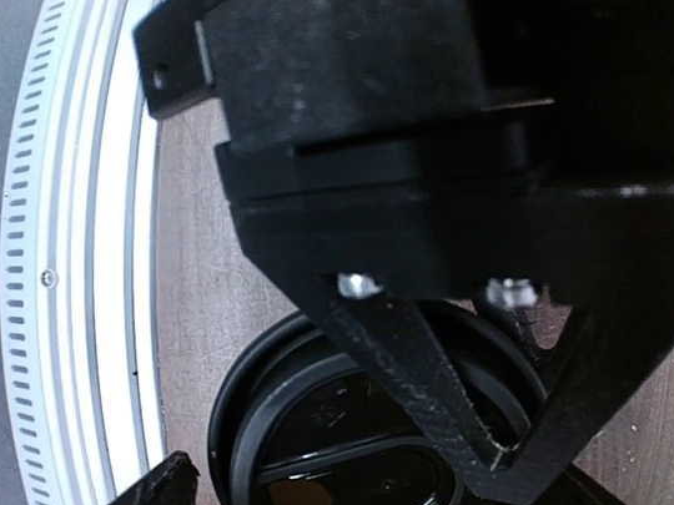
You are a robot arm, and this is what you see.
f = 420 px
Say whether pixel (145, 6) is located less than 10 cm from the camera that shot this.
Nope.
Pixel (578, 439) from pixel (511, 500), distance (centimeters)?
About 3.2 cm.
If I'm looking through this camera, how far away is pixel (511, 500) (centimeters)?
About 7.5 cm.
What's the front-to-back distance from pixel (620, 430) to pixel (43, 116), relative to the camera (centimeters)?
About 3.9 cm.
